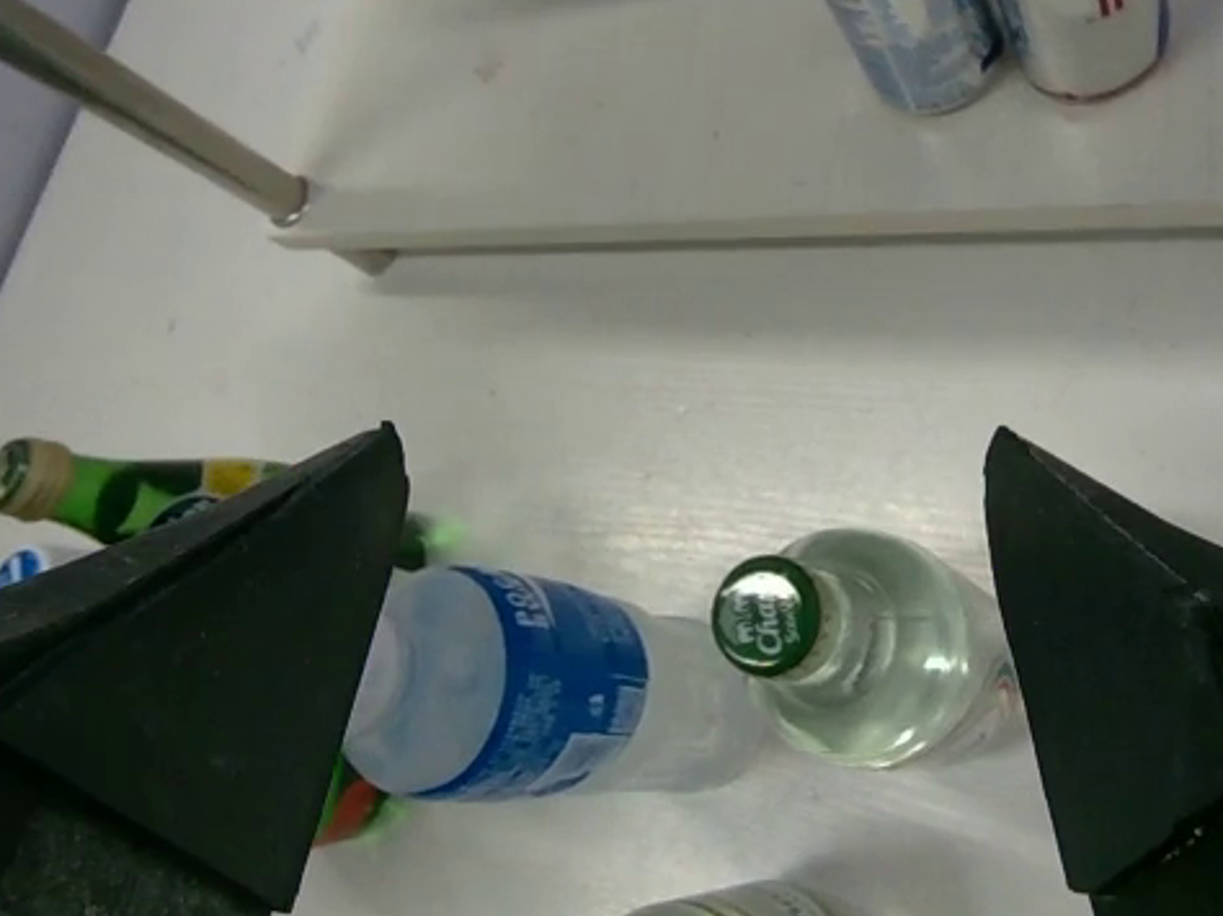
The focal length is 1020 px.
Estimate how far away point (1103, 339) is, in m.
0.387
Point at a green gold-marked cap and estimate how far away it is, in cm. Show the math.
Location: (24, 481)
Edge pixels: (17, 518), (36, 440)
Size in the image = √((36 - 17)² + (518 - 440)²) = 80 px
True size ≈ 2.7 cm
Distance = focal length × true size / size in the image = 1020 × 2.7 / 80 = 34.4 cm
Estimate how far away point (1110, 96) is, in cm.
35.1
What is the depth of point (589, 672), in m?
0.286
